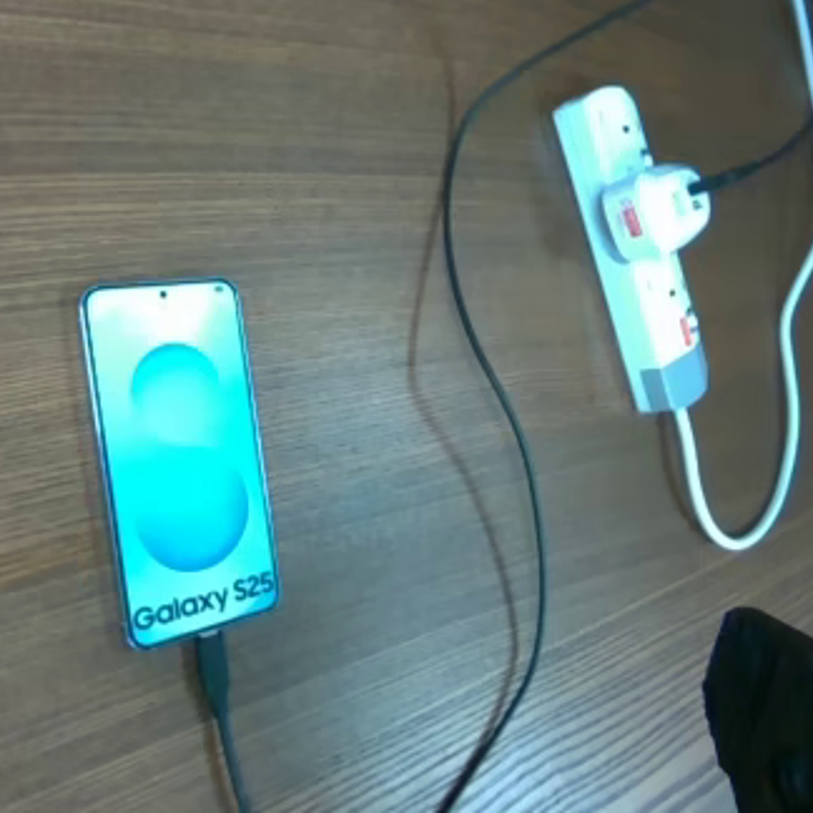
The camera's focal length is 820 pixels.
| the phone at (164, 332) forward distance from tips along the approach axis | 0.236 metres |
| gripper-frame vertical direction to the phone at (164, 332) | down |
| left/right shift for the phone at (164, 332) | left by 0.064 metres |
